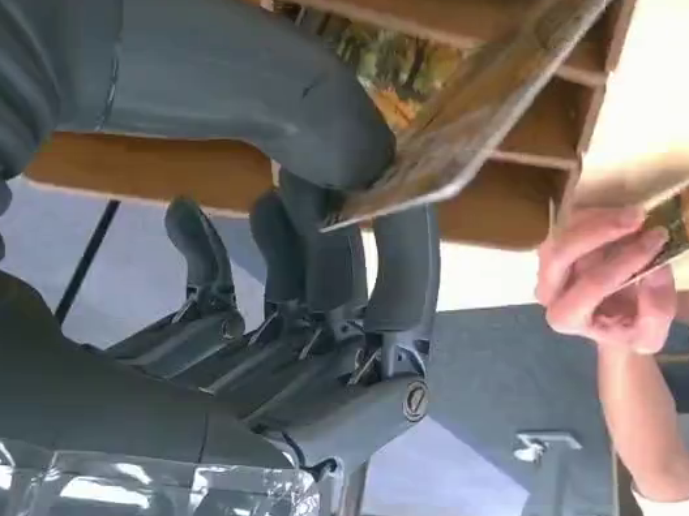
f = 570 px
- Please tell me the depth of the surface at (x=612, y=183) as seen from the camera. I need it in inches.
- 14 in.
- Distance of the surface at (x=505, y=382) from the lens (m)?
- 2.66 m.
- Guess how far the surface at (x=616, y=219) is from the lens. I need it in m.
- 0.32 m.
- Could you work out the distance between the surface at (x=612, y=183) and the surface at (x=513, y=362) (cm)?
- 226 cm.
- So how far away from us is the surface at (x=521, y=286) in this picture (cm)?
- 46 cm.
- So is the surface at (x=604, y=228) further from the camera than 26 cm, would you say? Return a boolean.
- True
